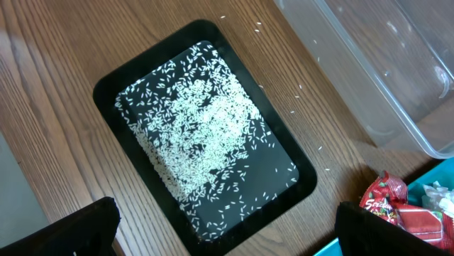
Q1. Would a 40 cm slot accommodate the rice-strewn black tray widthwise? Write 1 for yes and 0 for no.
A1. 1

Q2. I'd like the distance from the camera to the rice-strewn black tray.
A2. 32 cm

